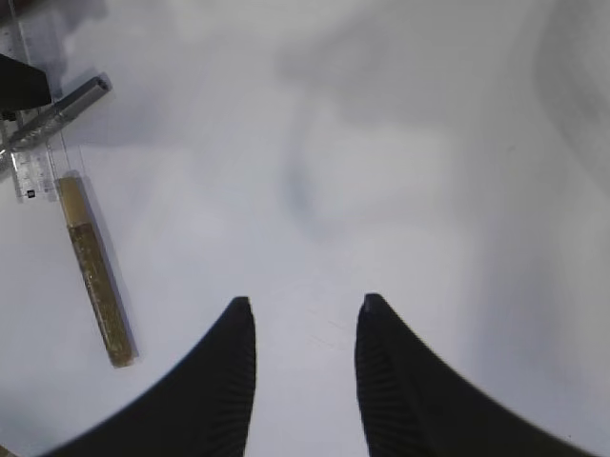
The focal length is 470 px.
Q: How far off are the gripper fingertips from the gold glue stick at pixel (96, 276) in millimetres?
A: 231 millimetres
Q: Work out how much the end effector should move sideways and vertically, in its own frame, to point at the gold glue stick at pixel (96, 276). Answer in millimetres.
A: 131 millimetres left, then 93 millimetres down
